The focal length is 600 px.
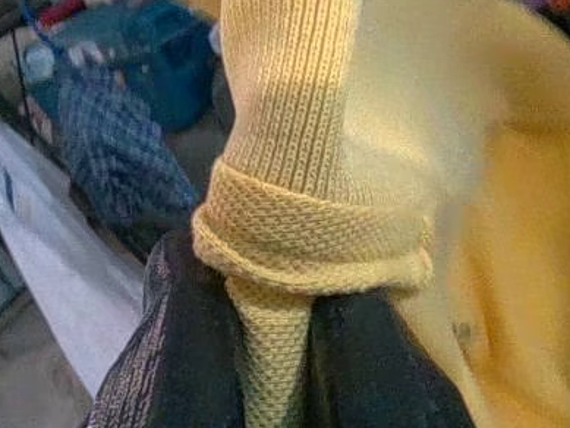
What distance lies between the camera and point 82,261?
2.622 feet

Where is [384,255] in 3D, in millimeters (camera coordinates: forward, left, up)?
(73, -12, -5)

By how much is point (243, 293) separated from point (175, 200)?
83.3cm

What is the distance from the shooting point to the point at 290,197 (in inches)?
2.63

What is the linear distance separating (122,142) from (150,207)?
4.75 inches

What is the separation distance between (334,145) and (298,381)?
27 millimetres

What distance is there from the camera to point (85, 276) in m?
0.765

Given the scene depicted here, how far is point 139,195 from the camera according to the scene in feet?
2.767

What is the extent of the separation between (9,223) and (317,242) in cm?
76.6

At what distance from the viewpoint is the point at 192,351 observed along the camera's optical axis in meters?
0.062

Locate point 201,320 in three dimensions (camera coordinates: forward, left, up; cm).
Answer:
(6.5, 0.9, -1.2)

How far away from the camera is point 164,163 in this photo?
32.60 inches

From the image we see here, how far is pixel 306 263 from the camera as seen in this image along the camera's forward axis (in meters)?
0.069

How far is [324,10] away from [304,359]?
0.041 meters

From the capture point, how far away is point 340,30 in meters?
0.073

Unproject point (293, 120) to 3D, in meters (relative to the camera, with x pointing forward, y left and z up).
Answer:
(0.069, -0.001, 0.011)

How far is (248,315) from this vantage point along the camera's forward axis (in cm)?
6.8

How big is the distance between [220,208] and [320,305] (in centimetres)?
1.6
